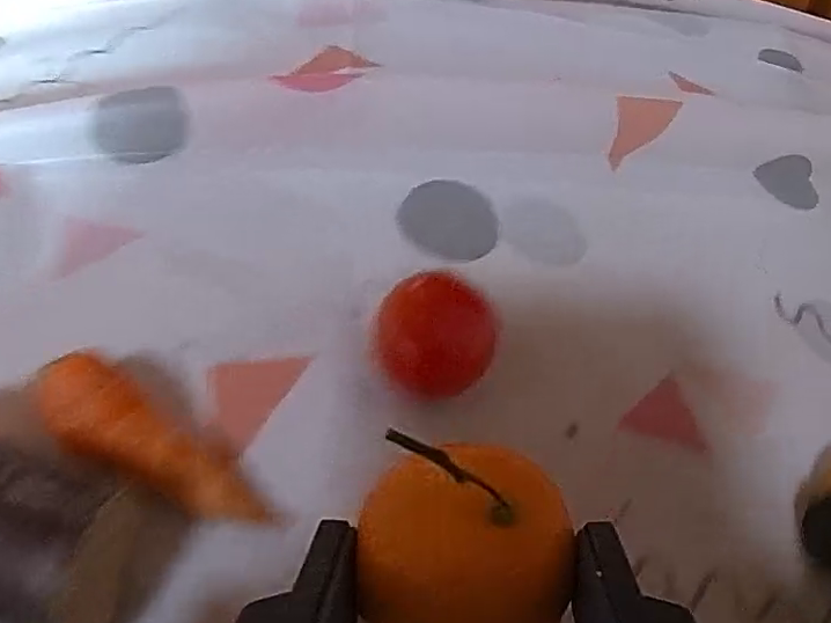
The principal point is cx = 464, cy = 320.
From the gripper camera's point of view, where exactly is the carrot? Please answer with x, y, z in mm using the axes x right, y down, z forward. -> (-74, 10, 128)
